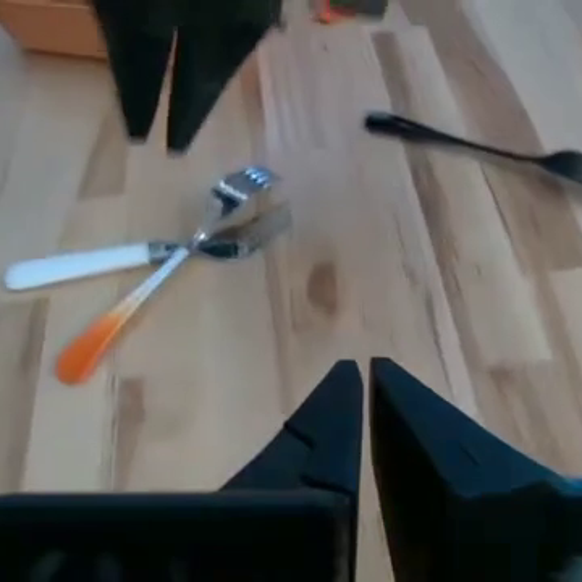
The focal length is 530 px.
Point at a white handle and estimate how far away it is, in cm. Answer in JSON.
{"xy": [36, 274], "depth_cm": 30.3}
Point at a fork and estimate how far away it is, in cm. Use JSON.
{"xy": [574, 167], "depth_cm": 31.2}
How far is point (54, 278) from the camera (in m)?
0.301
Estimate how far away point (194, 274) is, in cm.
30.3
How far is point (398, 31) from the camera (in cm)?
40.4
